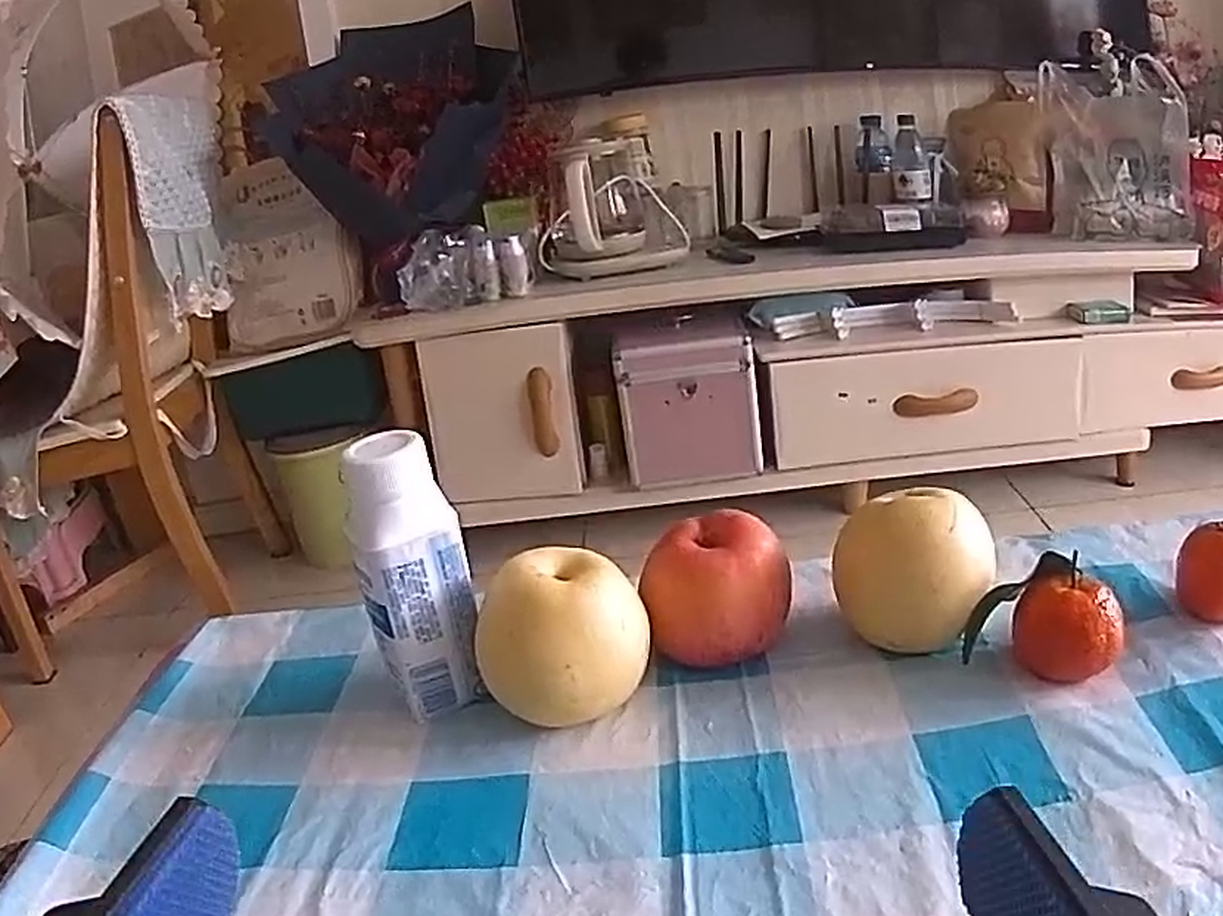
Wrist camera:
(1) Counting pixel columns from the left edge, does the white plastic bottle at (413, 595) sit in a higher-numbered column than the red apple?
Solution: no
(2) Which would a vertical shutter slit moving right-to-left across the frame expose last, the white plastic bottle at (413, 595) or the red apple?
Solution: the white plastic bottle
